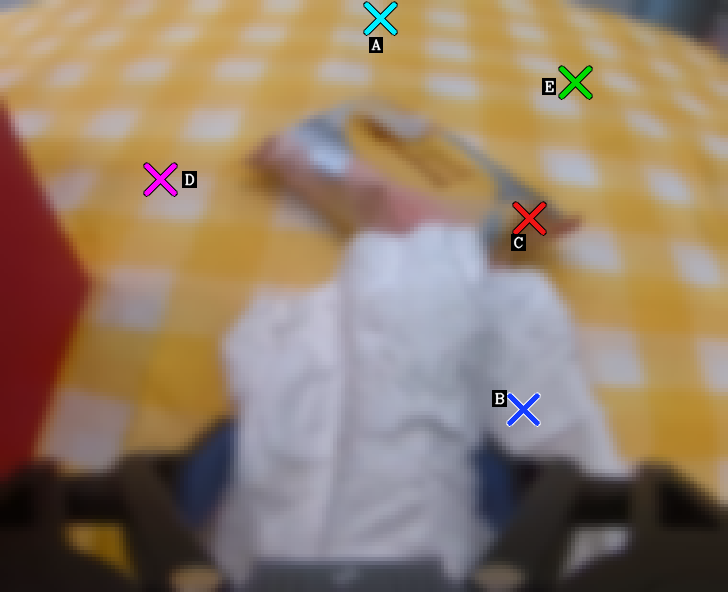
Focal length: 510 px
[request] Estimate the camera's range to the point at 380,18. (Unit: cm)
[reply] I'd say 31.1 centimetres.
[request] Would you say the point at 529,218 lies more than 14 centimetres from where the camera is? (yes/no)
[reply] yes
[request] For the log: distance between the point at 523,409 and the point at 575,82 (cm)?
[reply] My estimate is 24.3 centimetres.
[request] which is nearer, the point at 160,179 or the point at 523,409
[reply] Going with the point at 523,409.
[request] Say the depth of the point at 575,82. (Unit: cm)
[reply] 27.8 centimetres, roughly.
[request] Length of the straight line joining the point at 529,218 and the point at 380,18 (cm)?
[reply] Best guess: 21.2 centimetres.
